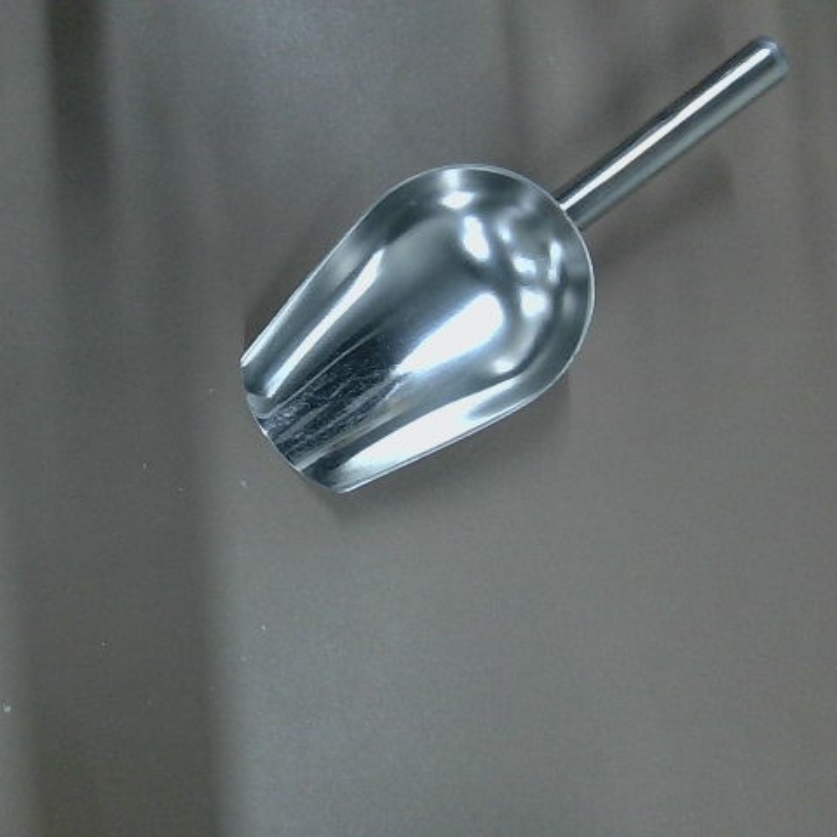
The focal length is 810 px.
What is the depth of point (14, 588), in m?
0.35
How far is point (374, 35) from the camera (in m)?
0.35
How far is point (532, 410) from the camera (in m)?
0.35
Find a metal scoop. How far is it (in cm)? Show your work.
Position in the image: (447, 313)
Edge pixels: (447, 167), (591, 311)
Size in pixels = √((591 - 447)² + (311 - 167)²) = 204 px
True size ≈ 7.8 cm
Distance = focal length × true size / size in pixels = 810 × 7.8 / 204 = 31.0 cm
